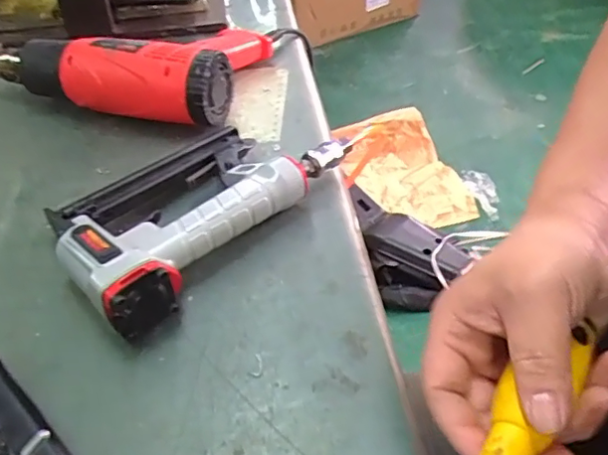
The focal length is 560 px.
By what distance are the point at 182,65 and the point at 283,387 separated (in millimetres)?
300

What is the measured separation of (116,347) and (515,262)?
247 mm

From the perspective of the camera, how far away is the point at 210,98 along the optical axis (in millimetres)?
505

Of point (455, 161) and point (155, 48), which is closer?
point (155, 48)

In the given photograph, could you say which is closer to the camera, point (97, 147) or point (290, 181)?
point (290, 181)

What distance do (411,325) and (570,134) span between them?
96.4 centimetres

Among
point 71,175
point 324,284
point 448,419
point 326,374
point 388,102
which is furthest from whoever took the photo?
point 388,102

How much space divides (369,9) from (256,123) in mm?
2004

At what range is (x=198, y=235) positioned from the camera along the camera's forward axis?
388 mm

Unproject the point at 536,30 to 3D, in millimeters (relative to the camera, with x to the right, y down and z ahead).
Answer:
(924, -786, 2296)

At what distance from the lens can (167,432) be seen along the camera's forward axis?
1.040 feet

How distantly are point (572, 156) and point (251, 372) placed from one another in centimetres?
23.4

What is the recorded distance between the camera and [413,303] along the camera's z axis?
4.254 feet

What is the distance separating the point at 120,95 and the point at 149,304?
9.66 inches

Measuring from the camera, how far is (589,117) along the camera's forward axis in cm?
35.9

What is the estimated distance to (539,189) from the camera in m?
0.337

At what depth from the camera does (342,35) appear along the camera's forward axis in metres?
2.359

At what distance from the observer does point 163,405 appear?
32.8 centimetres

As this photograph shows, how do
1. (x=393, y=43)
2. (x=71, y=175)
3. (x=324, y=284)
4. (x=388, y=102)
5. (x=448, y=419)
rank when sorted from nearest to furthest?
(x=448, y=419)
(x=324, y=284)
(x=71, y=175)
(x=388, y=102)
(x=393, y=43)

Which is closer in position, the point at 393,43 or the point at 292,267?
the point at 292,267

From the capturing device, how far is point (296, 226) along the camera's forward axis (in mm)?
441

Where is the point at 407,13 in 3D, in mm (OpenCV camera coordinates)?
(449, -934, 2478)

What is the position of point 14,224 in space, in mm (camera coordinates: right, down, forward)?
(-230, -3, 434)
